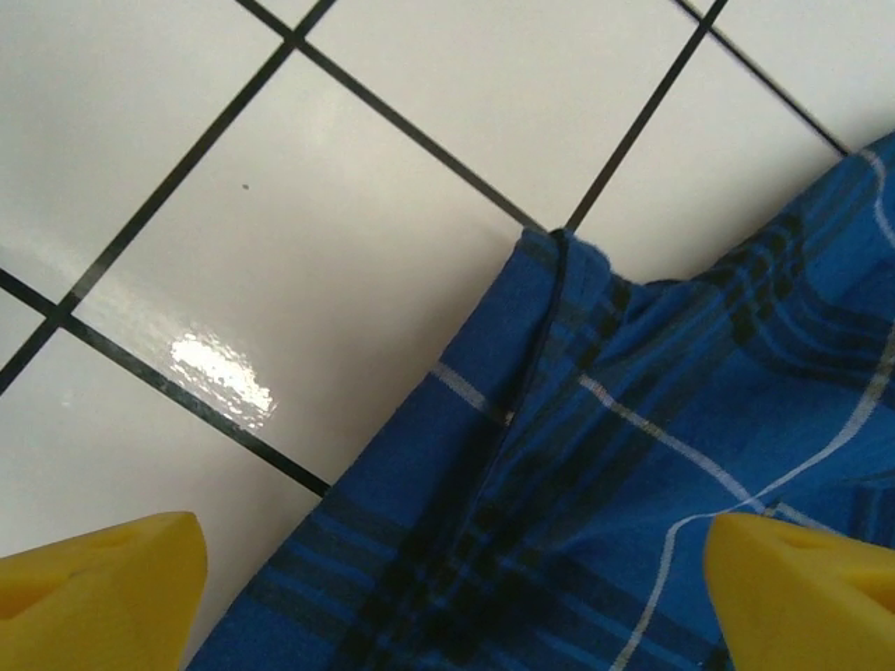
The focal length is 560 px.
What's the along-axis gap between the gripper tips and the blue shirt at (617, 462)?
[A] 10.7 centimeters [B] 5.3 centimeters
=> [B]
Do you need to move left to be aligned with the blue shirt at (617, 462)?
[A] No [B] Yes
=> [A]
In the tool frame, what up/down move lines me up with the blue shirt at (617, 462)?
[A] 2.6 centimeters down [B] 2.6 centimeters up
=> [A]
